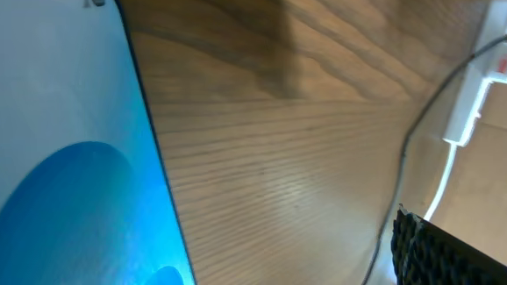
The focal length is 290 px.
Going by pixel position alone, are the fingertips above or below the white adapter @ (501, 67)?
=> Below.
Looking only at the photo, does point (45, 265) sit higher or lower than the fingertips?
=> Lower.
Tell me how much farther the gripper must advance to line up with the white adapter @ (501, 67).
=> Approx. 294 mm.
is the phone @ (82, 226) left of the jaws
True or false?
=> True.
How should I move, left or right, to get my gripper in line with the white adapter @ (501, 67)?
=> Right.
